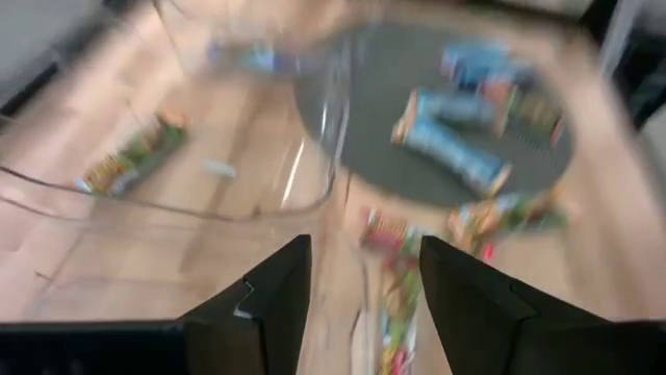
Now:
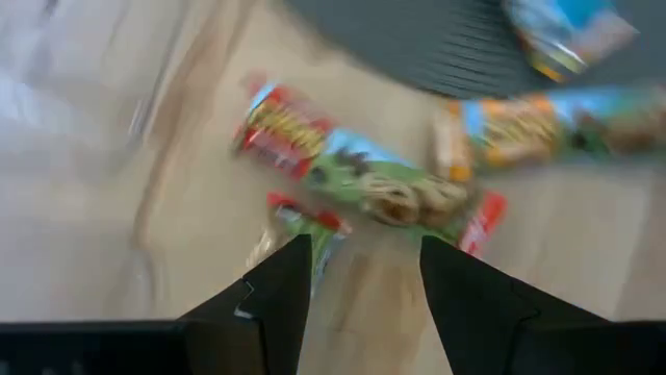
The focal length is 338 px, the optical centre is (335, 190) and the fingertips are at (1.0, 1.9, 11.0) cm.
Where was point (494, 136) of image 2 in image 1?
[476, 223]
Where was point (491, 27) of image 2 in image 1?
[454, 180]
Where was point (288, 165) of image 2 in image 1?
[392, 245]
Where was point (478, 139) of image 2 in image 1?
[470, 224]
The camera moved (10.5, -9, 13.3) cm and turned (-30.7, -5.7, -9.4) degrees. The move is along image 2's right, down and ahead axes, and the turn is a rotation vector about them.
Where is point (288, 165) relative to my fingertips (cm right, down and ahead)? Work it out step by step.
Match in image 1: (392, 245)
Lens distortion: small
Without the rotation = (392, 245) rotated by (30.7, 5.7, 9.4) degrees = (437, 70)
Shift in x = 437 - 288 = 149 px
Pixels from centre = 437 - 335 = 102 px
Depth = (focal length * move right - pixels from centre * move ahead) / shift = (338 * 10.5 - 102 * 13.3) / 149 = (3549 - 1356.6) / 149 = 2192.4 / 149 = 14.7 cm
Right of the camera = (x - centre x) * depth / focal length = (288 - 335) * 14.7 / 338 = -2.0 cm
Down from the camera = (y - centre y) * depth / focal length = (165 - 190) * 14.7 / 338 = -1.1 cm
Offset = (right, down, depth) - fingertips = (-2.0, -1.1, 14.7) - (1.0, 1.9, 11.0) = (-3.0, -3.0, 3.7) cm
Between the fingers? no
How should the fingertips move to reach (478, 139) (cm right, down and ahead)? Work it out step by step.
Match in image 1: (470, 224)
Lens distortion: small
Without the rotation = (470, 224) rotated by (30.7, 5.7, 9.4) degrees = (532, 60)
Shift in y = 60 - 139 = -79 px
Pixels from centre = 60 - 190 = -130 px
Depth = (focal length * move down - pixels from centre * move ahead) / shift = (338 * (-9) - (-130) * 13.3) / (-79) = (-3042 - (-1729)) / (-79) = -1313 / (-79) = 16.6 cm
Right of the camera = (x - centre x) * depth / focal length = (478 - 335) * 16.6 / 338 = 7.0 cm
Down from the camera = (y - centre y) * depth / focal length = (139 - 190) * 16.6 / 338 = -2.5 cm
Offset = (right, down, depth) - fingertips = (7.0, -2.5, 16.6) - (1.0, 1.9, 11.0) = (6.0, -4.4, 5.6) cm
Between the fingers? no
